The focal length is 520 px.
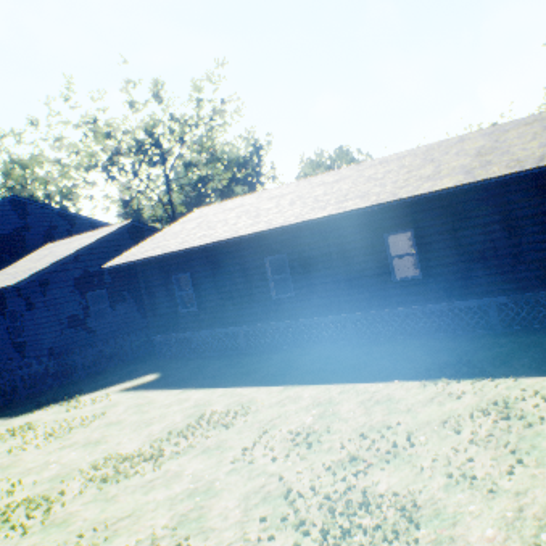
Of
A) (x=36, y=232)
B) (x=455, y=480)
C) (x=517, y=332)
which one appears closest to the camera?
(x=455, y=480)

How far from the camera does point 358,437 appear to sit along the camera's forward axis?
369 inches

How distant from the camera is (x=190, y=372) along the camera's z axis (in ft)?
63.2

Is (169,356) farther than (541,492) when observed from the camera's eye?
Yes

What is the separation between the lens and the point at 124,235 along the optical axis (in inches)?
1089

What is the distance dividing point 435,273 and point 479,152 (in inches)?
164

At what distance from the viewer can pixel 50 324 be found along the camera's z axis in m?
24.1

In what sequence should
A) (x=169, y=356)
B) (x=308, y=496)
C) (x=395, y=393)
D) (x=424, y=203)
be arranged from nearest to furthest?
(x=308, y=496), (x=395, y=393), (x=424, y=203), (x=169, y=356)

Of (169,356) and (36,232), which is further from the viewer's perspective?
(36,232)

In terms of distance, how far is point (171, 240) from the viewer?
2258 cm

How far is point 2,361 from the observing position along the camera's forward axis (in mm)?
26758

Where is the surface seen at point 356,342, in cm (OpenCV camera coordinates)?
(299, 241, 1772)

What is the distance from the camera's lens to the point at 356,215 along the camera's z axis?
16.9 m

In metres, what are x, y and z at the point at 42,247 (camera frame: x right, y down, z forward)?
(-13.12, -1.51, 32.06)

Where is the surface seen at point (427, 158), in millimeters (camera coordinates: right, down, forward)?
(5585, -4092, 17843)

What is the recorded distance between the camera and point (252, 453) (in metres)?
9.72

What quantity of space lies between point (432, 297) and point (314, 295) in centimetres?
439

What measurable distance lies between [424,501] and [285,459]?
3010 mm

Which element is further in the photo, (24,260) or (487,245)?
(24,260)

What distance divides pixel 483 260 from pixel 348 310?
5000mm

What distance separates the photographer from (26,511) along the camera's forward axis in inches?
378

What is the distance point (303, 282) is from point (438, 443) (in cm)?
1076

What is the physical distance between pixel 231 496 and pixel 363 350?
29.7 feet
